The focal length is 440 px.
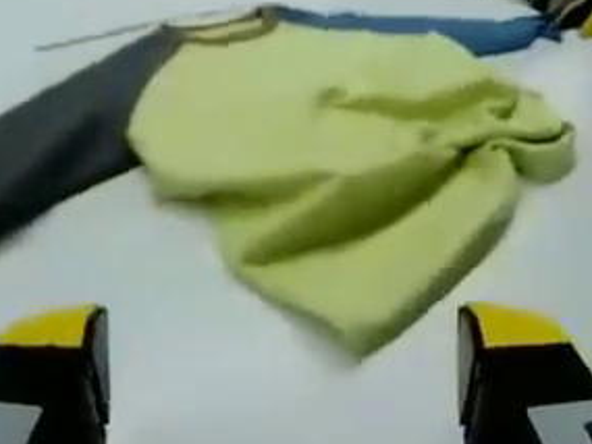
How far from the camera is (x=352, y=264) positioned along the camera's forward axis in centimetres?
20.0

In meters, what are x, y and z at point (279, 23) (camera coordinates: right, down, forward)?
(-0.017, -0.207, 0.430)

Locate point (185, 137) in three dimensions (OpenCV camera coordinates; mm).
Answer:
(-67, -50, 259)

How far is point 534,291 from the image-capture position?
19.2 cm

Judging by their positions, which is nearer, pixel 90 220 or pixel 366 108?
pixel 90 220

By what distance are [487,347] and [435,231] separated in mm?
130

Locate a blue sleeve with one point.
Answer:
(431,25)

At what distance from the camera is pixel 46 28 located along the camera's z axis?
0.408 m

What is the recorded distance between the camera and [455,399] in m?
0.152

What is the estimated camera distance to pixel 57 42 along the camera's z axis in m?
0.377

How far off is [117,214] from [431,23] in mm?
430

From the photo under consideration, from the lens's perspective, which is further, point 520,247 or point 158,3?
point 158,3

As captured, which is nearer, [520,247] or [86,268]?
[86,268]

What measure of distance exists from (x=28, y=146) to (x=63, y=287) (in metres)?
0.118

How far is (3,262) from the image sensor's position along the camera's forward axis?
0.593 feet

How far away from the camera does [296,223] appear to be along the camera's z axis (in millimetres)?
198

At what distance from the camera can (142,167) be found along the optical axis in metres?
0.244

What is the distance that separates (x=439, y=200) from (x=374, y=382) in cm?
11.6
